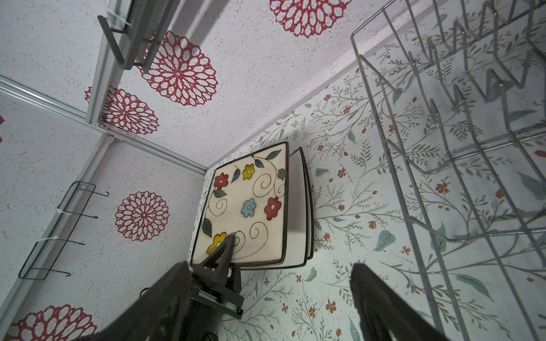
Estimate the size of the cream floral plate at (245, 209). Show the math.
Physical size ≈ 21.2 cm
Opposite edges: (238, 265), (242, 157)
Size in the image = sqrt((242 - 238)^2 + (265 - 157)^2) = 108 px
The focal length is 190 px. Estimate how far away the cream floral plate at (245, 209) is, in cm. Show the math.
Depth = focal length * physical size / size in the image = 190 * 21.2 / 108 = 37.3 cm
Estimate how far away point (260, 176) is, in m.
0.383
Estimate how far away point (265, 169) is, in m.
0.384
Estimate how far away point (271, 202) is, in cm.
33.5
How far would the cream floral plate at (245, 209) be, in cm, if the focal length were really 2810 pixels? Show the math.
Depth = focal length * physical size / size in the image = 2810 * 21.2 / 108 = 551.6 cm
